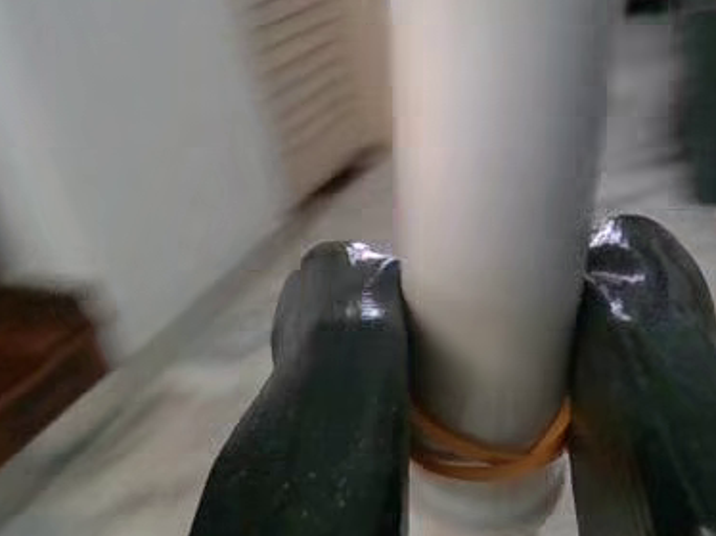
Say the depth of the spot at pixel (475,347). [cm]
Approx. 8.1 cm
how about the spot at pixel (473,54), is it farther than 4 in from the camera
No
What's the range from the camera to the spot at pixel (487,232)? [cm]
Approx. 7.4 cm
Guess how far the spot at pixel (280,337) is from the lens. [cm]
Approx. 8.0 cm
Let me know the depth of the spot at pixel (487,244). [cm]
Approx. 7.4 cm
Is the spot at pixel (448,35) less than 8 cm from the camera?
Yes
